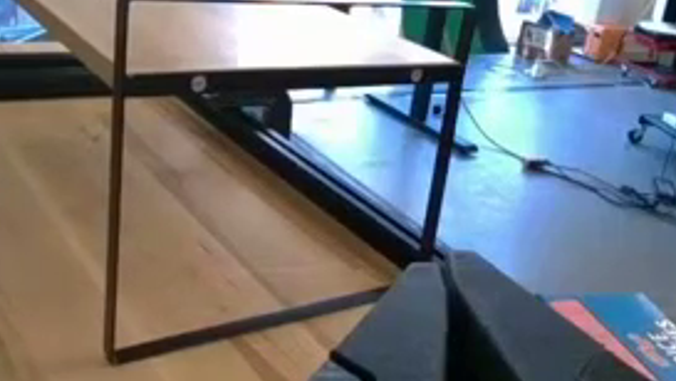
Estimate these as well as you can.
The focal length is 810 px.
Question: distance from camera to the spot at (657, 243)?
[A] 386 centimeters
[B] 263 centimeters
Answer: B

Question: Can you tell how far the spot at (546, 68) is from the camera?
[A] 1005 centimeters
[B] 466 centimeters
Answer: B

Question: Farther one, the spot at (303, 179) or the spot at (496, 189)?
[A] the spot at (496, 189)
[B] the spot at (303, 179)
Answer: A

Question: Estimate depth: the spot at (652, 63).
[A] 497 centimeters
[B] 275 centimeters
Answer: A

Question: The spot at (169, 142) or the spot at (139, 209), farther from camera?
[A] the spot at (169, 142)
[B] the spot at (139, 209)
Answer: A

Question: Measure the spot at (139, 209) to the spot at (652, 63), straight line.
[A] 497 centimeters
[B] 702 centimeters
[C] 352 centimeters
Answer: A

